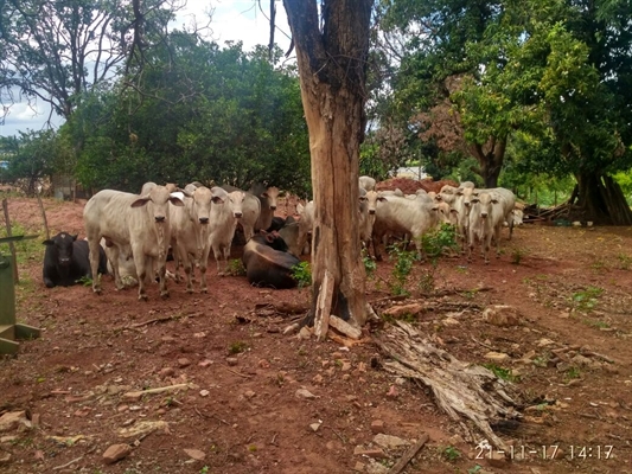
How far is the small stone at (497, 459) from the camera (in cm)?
414.5
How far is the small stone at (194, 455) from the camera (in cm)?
398.8
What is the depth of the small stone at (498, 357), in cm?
623.8
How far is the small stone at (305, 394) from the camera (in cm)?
484.8
